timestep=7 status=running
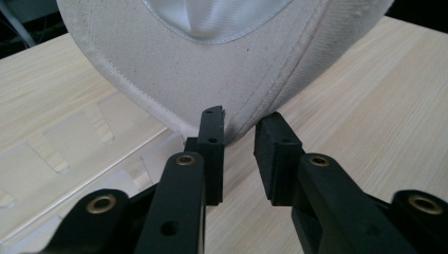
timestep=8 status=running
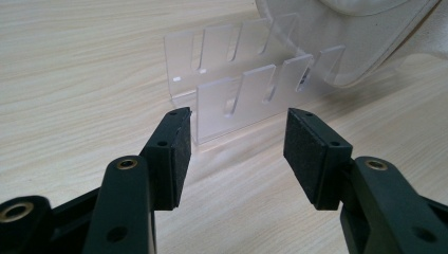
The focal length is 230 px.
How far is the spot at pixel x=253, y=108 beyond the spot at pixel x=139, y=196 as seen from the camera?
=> 14.0 cm
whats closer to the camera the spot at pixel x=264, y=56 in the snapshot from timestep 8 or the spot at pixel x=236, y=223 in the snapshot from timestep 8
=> The spot at pixel x=236, y=223 in the snapshot from timestep 8
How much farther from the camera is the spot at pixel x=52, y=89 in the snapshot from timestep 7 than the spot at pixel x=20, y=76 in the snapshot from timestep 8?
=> 5.1 cm
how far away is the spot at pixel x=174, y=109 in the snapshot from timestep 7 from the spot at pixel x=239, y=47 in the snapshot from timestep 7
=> 6.5 cm
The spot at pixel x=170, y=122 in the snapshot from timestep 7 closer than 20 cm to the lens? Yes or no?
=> Yes
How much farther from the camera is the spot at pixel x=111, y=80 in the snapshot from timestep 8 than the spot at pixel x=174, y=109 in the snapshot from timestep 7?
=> 8.1 cm
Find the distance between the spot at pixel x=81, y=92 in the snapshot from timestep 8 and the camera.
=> 22.6 cm
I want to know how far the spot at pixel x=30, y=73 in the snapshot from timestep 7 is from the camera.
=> 30.5 cm
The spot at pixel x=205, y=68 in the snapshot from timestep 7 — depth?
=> 13.8 cm
